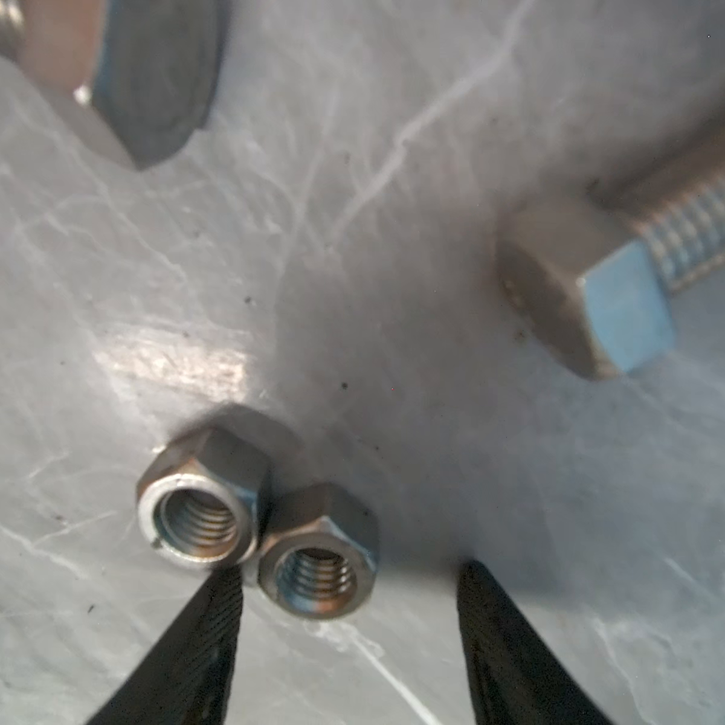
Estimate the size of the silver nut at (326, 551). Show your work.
Real span ≈ 2.3 cm
Edges: (262, 543), (377, 558)
Span in the image = √((377 − 262)² + (558 − 543)²) = 116 px
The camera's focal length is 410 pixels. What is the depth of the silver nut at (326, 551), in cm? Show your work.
Depth = focal length × real span ÷ span in the image = 410 × 2.3 ÷ 116 = 8.1 cm
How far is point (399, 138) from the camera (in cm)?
6.4
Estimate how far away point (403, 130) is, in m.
0.064
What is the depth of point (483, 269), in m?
0.071
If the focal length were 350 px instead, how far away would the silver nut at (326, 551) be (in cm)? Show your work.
Depth = focal length × real span ÷ span in the image = 350 × 2.3 ÷ 116 = 6.9 cm
